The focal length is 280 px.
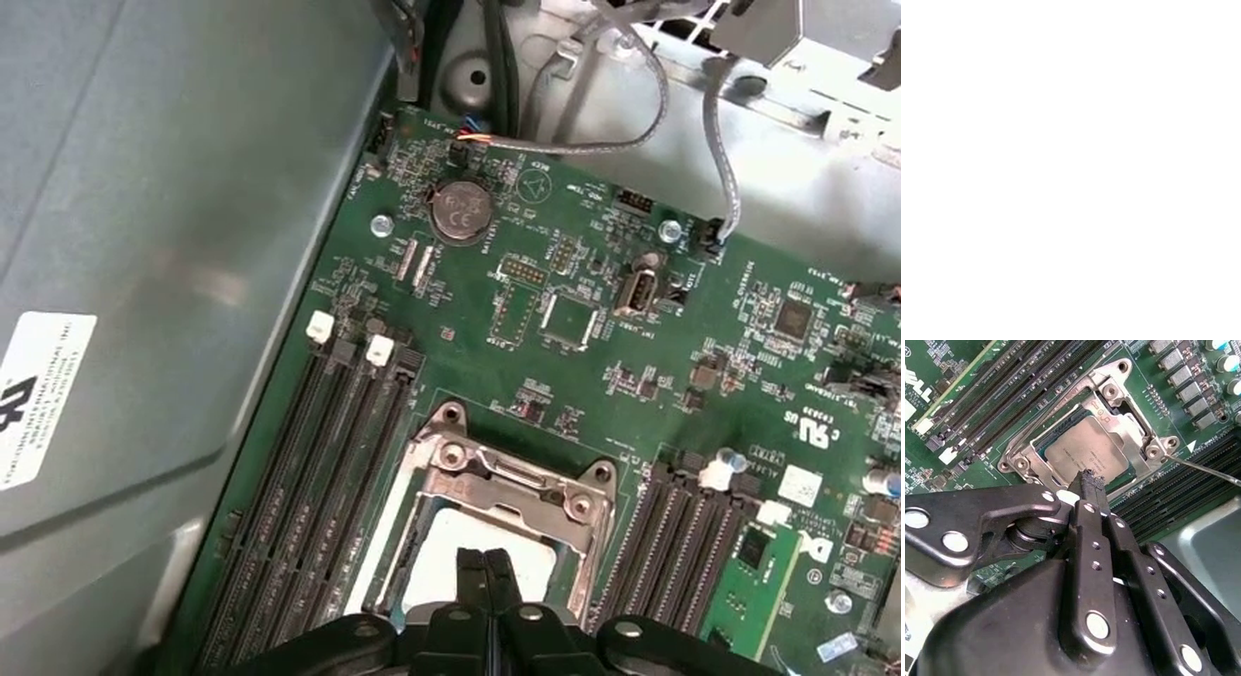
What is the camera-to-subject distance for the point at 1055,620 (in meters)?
0.067

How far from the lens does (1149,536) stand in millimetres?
213

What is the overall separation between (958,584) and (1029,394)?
0.122 m

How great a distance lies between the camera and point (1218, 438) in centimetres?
17.6

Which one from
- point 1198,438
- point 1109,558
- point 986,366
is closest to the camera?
point 1109,558

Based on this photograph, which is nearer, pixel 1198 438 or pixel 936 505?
pixel 936 505

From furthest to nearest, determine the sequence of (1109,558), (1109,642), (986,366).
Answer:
(986,366), (1109,558), (1109,642)

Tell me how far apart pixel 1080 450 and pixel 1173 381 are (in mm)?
64

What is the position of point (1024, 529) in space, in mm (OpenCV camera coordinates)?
(-19, 9, 110)

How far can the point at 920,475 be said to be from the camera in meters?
0.187

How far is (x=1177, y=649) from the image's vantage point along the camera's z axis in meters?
0.067

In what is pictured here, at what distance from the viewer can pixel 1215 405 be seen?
0.540 ft

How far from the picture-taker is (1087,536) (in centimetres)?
9.6

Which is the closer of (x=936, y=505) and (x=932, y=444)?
(x=936, y=505)

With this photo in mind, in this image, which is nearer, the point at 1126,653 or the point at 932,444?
the point at 1126,653

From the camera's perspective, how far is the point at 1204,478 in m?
0.190

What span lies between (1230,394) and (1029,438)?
12.1 cm

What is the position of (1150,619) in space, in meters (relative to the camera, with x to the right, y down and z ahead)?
(0.021, 0.031, 0.077)

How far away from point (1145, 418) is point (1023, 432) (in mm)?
75

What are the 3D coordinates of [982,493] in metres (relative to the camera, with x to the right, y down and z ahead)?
(-0.031, -0.005, 0.093)

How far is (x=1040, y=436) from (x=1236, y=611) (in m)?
0.147

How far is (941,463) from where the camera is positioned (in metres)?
0.183
